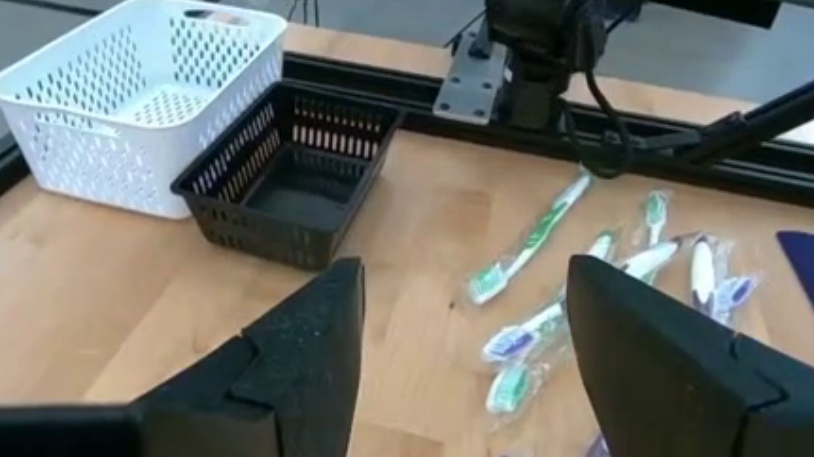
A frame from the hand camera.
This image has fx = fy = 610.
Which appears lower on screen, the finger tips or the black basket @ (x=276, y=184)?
the finger tips
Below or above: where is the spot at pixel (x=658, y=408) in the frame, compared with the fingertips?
below
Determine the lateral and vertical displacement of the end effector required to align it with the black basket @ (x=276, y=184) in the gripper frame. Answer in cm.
left 11.0 centimetres, down 11.5 centimetres
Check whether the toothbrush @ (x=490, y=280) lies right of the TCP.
yes
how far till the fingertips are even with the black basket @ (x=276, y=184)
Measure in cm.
approx. 34.3 centimetres
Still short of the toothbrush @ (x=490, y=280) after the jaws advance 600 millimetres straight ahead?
no
